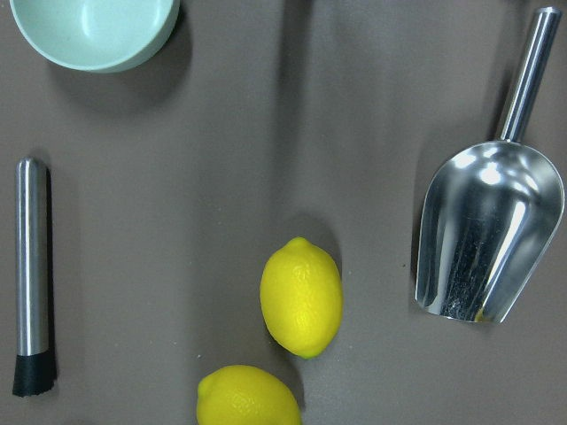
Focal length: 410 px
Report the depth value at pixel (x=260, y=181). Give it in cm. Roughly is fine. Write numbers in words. Thirty-six centimetres
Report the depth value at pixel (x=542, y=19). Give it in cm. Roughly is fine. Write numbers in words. Twenty-eight centimetres
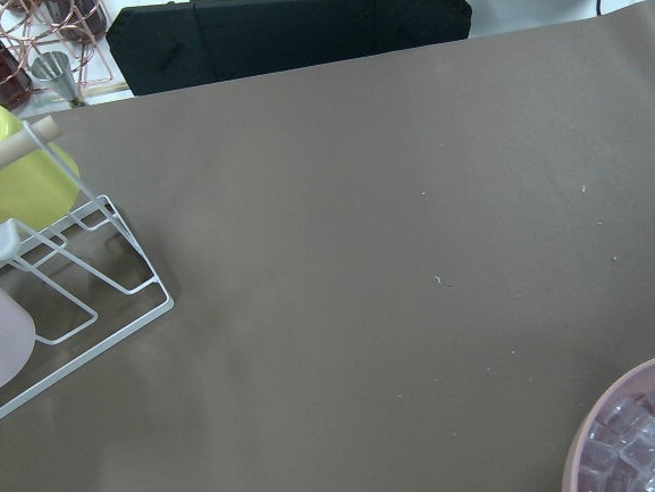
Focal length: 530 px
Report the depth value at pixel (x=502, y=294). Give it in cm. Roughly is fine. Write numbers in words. Forty-five centimetres
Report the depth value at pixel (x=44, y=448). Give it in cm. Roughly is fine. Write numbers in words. Forty-one centimetres
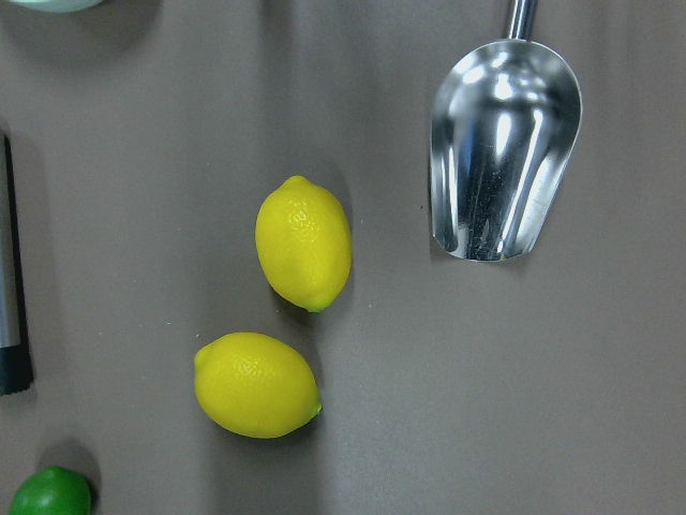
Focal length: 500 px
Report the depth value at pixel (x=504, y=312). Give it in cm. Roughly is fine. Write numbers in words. Thirty-seven centimetres
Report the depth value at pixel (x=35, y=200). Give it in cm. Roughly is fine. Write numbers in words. Thirty-nine centimetres
